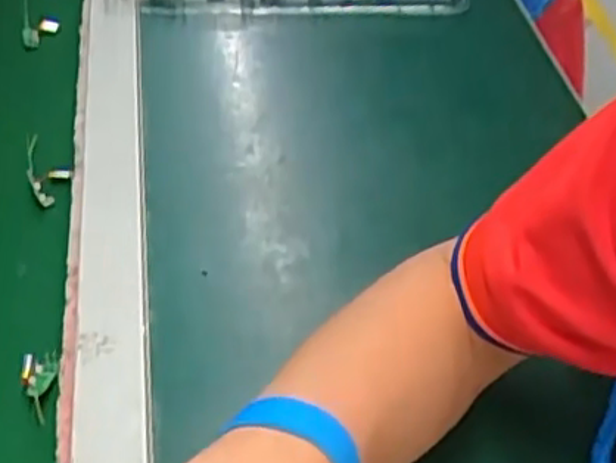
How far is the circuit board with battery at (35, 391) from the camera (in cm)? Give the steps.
Endpoints: (52, 353), (40, 423)
Physical size ≈ 3.9 cm
Size in the image = √((52 - 40)² + (423 - 353)²) = 71 px
Focal length ≈ 880 px
Distance from the camera = focal length × physical size / size in the image = 880 × 3.9 / 71 = 48.3 cm
